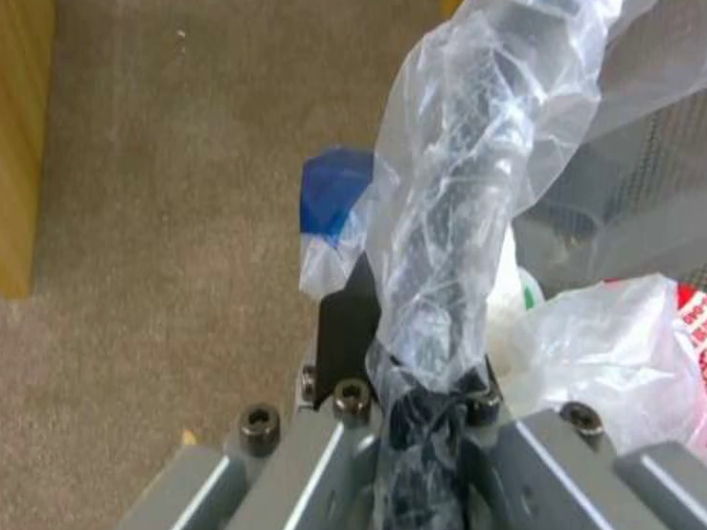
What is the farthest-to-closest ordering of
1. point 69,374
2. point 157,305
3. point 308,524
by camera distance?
point 157,305
point 69,374
point 308,524

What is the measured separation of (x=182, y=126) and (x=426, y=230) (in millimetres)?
634

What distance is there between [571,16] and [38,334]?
1.862 feet

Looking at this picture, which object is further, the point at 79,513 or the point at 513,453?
the point at 79,513

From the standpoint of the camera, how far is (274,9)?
0.82 meters

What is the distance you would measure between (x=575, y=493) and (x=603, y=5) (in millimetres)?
84

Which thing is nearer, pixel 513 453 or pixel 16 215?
pixel 513 453

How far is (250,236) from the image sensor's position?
0.62 metres

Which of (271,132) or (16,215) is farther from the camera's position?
(271,132)

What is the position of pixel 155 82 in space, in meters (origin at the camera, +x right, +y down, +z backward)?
(-0.290, -0.203, -0.688)

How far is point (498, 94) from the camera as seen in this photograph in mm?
108

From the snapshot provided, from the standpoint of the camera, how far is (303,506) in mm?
75

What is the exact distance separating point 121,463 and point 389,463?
462 millimetres

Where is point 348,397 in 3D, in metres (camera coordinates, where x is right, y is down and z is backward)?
(-0.001, 0.022, -0.103)

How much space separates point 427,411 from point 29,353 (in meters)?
0.54

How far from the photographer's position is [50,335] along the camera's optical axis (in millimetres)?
506

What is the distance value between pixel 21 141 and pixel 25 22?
0.401 ft

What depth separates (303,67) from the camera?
0.77m

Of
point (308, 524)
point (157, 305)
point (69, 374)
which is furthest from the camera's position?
point (157, 305)

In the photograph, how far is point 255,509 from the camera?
0.07 meters

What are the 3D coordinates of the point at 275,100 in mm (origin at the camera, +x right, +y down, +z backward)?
(-119, -191, -727)

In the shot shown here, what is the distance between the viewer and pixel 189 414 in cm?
50.6

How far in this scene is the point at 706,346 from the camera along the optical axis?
5.15 inches
